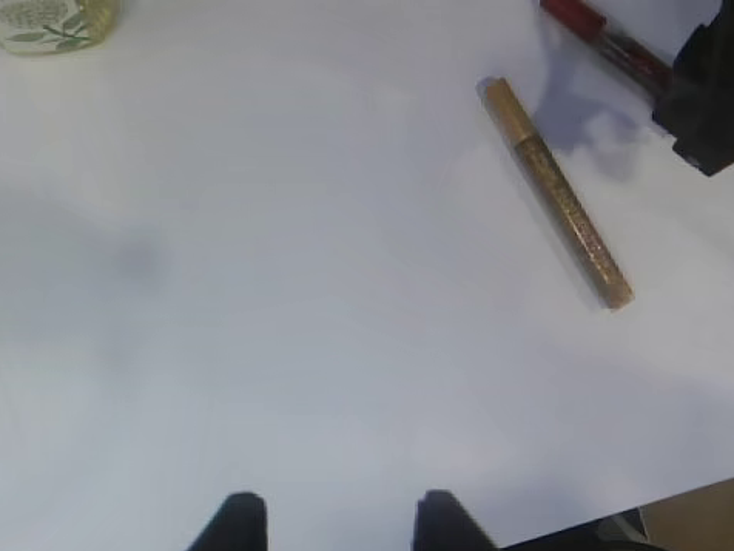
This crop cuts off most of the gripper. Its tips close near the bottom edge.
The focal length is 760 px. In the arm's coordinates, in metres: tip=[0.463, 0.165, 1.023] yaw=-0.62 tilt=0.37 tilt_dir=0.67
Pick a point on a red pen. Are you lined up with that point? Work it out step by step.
Red pen: pixel (651, 73)
Spot straight below the gripper: (280, 403)
Gap right in the image ≈ 0.184 m
Gap up in the image ≈ 0.167 m
Image right, in the arm's axes = (cos(yaw), sin(yaw)) = (cos(-0.62), sin(-0.62)) = (0.814, -0.581)
Image up, in the arm's axes = (-sin(yaw), cos(yaw)) = (0.581, 0.814)
Move = gap right × image right + gap up × image up = 0.184 × (0.814, -0.581) + 0.167 × (0.581, 0.814) = (0.247, 0.029) m
Target = tip + move = (0.463, 0.165) + (0.247, 0.029) = (0.710, 0.194) m
Distance to move = √(0.247² + 0.029²) = 0.249 m
Lined up (within 0.02 m)? 0.249 ≥ 0.02, so no
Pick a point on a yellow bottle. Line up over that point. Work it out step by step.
Yellow bottle: pixel (26, 27)
Spot straight below the gripper: (280, 403)
Gap right in the image ≈ -0.110 m
Gap up in the image ≈ 0.165 m
Image right, in the arm's axes = (cos(yaw), sin(yaw)) = (cos(-0.62), sin(-0.62)) = (0.814, -0.581)
Image up, in the arm's axes = (-sin(yaw), cos(yaw)) = (0.581, 0.814)
Move = gap right × image right + gap up × image up = -0.110 × (0.814, -0.581) + 0.165 × (0.581, 0.814) = (0.006, 0.198) m
Target = tip + move = (0.463, 0.165) + (0.006, 0.198) = (0.469, 0.363) m
Distance to move = √(0.006² + 0.198²) = 0.198 m
Lined up before moving (within 0.02 m)? 0.198 ≥ 0.02, so no
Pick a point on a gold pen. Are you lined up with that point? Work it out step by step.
Gold pen: pixel (517, 127)
Spot straight below the gripper: (280, 403)
Gap right in the image ≈ 0.115 m
Gap up in the image ≈ 0.138 m
Image right, in the arm's axes = (cos(yaw), sin(yaw)) = (cos(-0.62), sin(-0.62)) = (0.814, -0.581)
Image up, in the arm's axes = (-sin(yaw), cos(yaw)) = (0.581, 0.814)
Move = gap right × image right + gap up × image up = 0.115 × (0.814, -0.581) + 0.138 × (0.581, 0.814) = (0.174, 0.046) m
Target = tip + move = (0.463, 0.165) + (0.174, 0.046) = (0.637, 0.211) m
Distance to move = √(0.174² + 0.046²) = 0.180 m
Lined up (within 0.02 m)? 0.180 ≥ 0.02, so no
